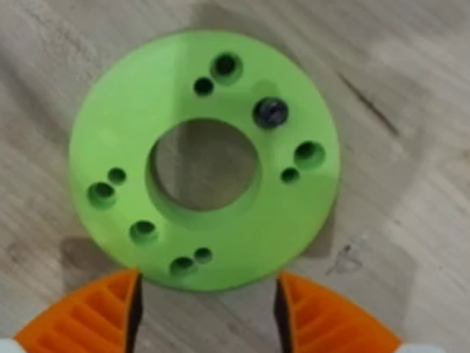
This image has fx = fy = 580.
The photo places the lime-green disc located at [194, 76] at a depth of 18.2cm.
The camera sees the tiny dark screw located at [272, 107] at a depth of 18.7cm.
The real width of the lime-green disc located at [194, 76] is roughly 9.2cm.
